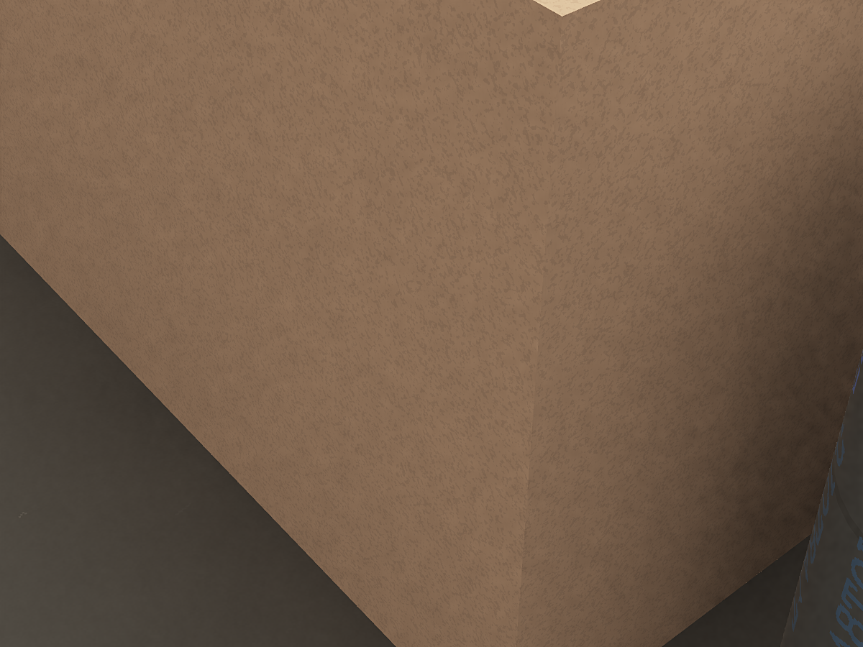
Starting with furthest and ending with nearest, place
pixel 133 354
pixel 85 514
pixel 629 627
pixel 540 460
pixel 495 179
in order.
pixel 133 354 → pixel 85 514 → pixel 629 627 → pixel 540 460 → pixel 495 179

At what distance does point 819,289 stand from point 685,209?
5.9cm

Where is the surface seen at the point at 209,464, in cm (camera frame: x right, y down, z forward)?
(-5.5, 3.5, 34.9)

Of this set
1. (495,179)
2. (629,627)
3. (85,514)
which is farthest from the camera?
(85,514)

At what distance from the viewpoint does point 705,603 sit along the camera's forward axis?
0.312 meters

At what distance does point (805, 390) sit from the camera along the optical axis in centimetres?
28.6

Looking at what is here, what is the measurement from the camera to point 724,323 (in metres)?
0.247

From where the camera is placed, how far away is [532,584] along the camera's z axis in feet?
0.827

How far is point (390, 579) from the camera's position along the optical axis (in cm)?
29.5

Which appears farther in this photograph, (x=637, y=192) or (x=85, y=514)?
(x=85, y=514)

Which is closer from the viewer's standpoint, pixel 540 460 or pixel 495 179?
pixel 495 179

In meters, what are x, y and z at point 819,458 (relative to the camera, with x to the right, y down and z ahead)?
(0.086, 0.030, 0.311)

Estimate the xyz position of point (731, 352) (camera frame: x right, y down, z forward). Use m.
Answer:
(0.054, 0.005, 0.255)

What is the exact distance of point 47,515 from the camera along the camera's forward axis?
1.104 feet

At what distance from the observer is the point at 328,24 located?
0.220 meters

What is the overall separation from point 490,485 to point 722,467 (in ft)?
0.198

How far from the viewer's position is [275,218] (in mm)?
265

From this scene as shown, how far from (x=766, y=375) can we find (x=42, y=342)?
8.02 inches

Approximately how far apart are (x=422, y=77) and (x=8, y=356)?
0.692 ft

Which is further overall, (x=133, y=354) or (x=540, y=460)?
(x=133, y=354)

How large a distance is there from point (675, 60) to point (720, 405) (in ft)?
0.288

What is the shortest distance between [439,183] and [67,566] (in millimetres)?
160

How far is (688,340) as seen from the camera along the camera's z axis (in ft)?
0.794
